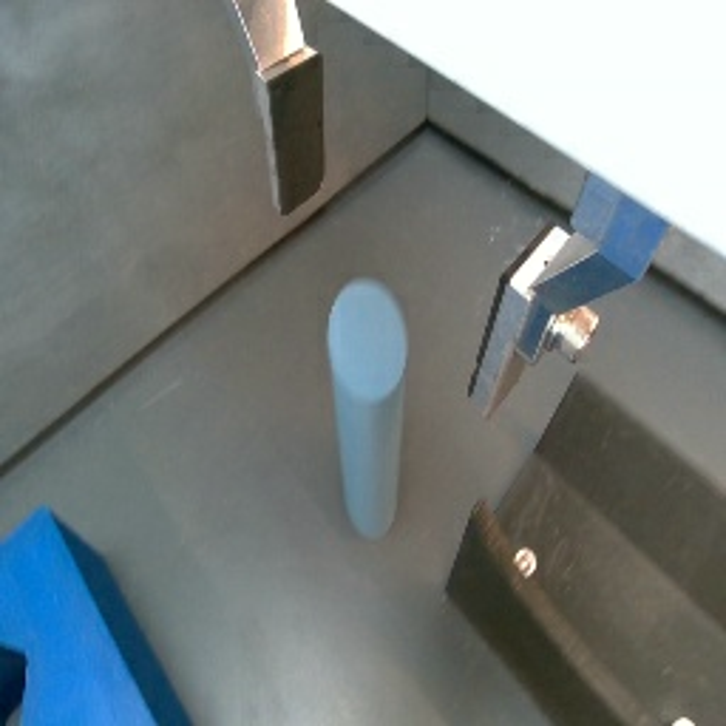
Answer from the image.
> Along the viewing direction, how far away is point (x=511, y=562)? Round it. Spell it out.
sixteen centimetres
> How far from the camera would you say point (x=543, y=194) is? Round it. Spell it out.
thirty-four centimetres
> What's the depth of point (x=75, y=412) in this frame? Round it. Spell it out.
twenty-seven centimetres
